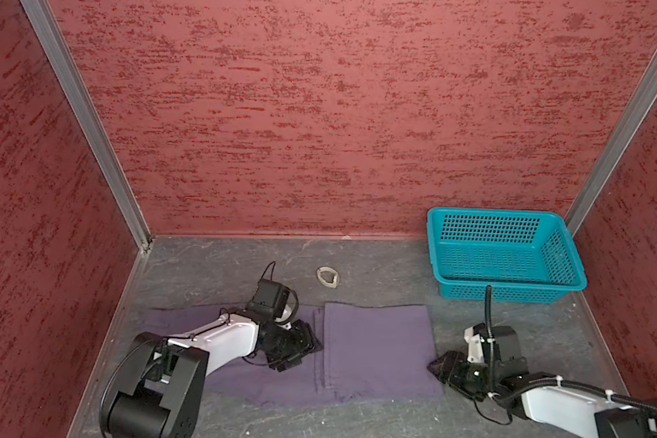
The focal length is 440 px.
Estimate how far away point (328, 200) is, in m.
1.171
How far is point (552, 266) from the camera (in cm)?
113.6
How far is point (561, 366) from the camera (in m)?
0.991
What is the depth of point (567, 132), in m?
1.024
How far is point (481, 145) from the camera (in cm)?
103.8
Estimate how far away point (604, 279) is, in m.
1.100
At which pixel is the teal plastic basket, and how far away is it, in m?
(530, 257), 1.229 m
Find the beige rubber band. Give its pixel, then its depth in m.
(335, 283), 1.114 m
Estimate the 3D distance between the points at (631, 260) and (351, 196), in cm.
67.3
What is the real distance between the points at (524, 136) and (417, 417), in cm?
68.6
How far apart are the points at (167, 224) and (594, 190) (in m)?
1.151
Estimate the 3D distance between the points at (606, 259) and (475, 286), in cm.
32.5
